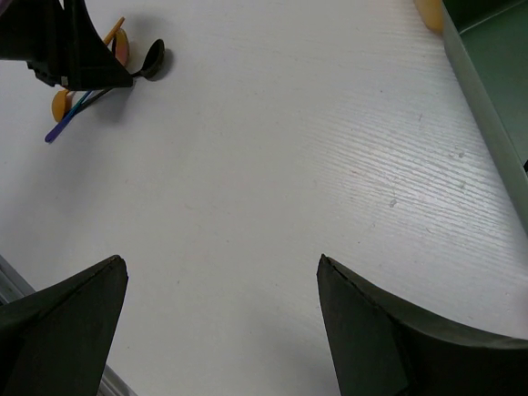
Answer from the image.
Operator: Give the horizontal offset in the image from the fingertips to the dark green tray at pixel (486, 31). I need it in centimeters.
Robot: right 18 centimeters
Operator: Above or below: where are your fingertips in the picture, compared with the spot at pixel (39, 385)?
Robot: above
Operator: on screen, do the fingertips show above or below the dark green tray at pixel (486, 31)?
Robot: below
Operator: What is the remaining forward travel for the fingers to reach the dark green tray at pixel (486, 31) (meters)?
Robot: 0.19 meters
